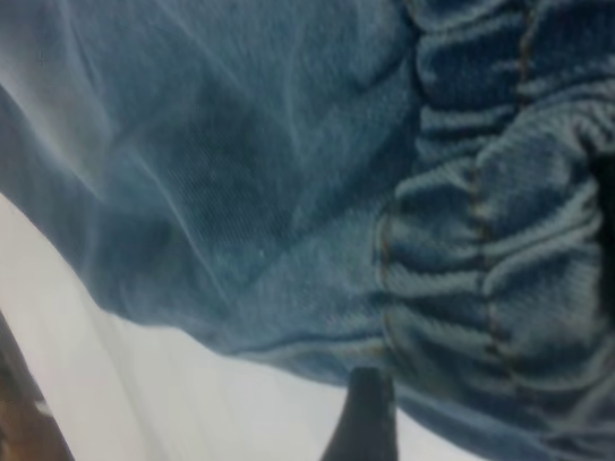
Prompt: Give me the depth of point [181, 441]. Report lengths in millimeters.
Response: Point [181, 441] sits about 466 mm away.

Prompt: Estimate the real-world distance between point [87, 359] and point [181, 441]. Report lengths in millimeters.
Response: About 162 mm.

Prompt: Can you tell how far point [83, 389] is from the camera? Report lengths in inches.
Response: Looks like 25.9 in.

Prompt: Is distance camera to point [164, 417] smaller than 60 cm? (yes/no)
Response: Yes

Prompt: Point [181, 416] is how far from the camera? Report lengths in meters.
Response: Somewhere near 0.442 m.

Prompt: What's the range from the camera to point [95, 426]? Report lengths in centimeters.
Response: Somewhere near 69.1 cm.

